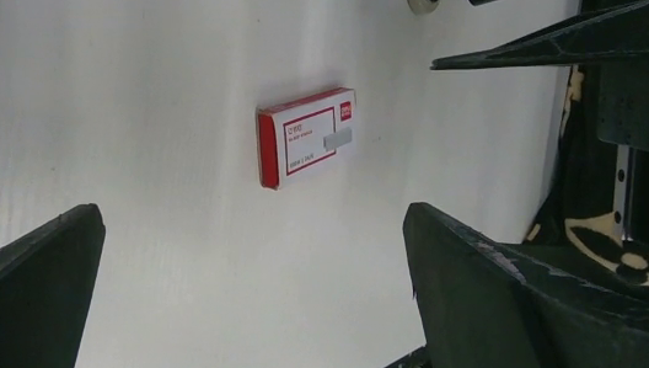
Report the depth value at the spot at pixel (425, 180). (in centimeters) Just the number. 40.9
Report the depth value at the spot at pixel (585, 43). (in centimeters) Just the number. 21.1
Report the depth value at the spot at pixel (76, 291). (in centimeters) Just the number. 12.2
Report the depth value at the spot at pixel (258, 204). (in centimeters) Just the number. 26.8
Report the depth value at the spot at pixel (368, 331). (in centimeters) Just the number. 38.4
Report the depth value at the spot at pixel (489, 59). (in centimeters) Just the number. 23.6
